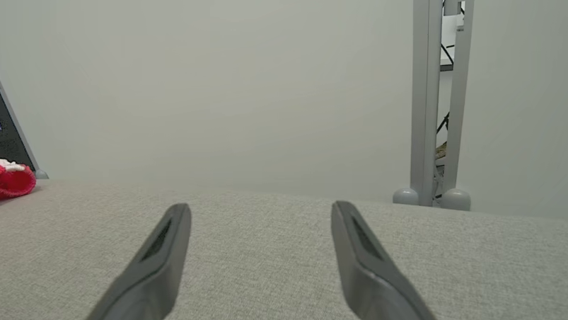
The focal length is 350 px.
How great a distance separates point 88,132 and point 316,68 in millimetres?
565

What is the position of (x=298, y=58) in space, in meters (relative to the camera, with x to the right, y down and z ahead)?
(0.021, -0.155, 0.546)

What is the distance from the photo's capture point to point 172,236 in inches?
3.39

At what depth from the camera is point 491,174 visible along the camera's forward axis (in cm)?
51.7

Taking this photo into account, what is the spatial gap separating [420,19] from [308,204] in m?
0.312

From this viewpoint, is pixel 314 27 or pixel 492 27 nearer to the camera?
pixel 492 27

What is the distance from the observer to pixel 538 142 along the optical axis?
478 millimetres

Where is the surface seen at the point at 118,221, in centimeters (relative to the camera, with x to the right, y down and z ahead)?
(-15.1, 5.6, 30.4)

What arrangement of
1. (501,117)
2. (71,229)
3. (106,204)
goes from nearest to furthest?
(71,229) < (106,204) < (501,117)

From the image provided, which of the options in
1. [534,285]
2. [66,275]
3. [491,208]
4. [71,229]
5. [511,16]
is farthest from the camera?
[491,208]

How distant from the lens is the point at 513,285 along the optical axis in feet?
0.607

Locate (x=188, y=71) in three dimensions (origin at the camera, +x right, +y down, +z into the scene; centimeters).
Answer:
(-17.3, -15.8, 62.6)

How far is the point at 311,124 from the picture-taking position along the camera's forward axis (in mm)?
579

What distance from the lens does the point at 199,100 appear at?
2.097 feet

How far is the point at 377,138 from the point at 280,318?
1.376ft

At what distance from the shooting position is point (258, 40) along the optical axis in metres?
0.557

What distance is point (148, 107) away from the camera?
2.262ft

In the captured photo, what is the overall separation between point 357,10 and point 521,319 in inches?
16.94

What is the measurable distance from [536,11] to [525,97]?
10.1 centimetres

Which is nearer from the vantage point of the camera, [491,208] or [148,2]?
[491,208]

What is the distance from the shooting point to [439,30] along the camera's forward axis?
18.68 inches

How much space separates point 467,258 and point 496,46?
0.353 meters

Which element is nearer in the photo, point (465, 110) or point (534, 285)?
point (534, 285)
